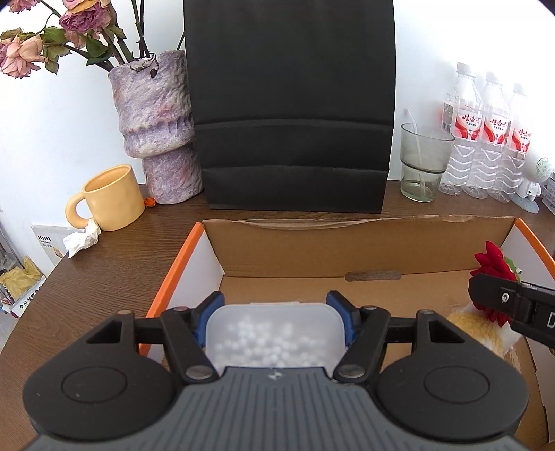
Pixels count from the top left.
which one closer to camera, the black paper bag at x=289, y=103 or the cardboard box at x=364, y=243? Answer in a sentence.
That would be the cardboard box.
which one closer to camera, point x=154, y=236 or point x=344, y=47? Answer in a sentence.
That would be point x=344, y=47.
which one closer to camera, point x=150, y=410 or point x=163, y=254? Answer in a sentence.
That would be point x=150, y=410.
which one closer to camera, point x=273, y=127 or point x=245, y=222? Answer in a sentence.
That would be point x=245, y=222.
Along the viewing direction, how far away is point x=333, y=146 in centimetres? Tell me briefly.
Approximately 30.3 cm.
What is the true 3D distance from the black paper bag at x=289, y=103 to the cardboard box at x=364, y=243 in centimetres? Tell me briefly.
About 18.4 cm apart.
